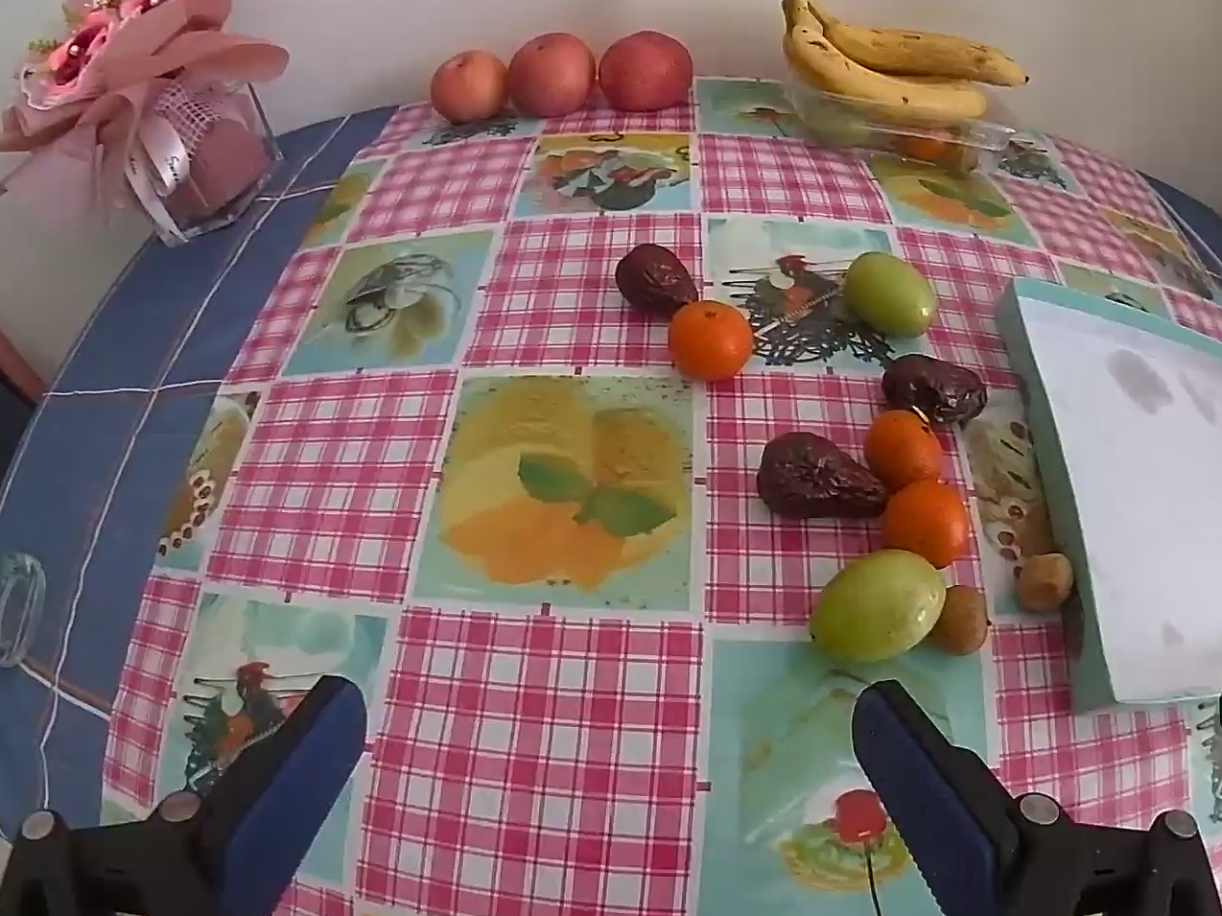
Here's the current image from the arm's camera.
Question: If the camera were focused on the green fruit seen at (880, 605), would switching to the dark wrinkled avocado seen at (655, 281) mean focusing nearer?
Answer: no

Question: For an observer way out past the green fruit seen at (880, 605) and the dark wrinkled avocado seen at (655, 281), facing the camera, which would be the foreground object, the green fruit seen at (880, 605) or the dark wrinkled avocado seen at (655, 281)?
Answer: the dark wrinkled avocado

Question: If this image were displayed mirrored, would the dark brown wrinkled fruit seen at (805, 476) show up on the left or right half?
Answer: left

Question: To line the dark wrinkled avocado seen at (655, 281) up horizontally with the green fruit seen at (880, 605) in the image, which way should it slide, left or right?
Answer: right

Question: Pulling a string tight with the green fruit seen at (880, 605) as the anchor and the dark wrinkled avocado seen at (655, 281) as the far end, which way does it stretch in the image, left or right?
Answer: left

